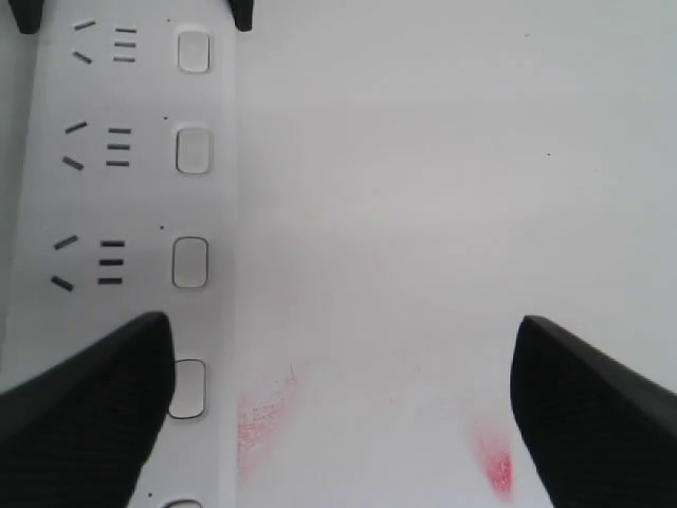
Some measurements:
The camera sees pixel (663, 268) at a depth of 26.0 cm.
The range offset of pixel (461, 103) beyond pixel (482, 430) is 3.9 cm.
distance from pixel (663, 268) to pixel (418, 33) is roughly 16.9 cm
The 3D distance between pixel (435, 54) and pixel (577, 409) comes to 20.8 cm.
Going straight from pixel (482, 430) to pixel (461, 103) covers 15.2 cm.
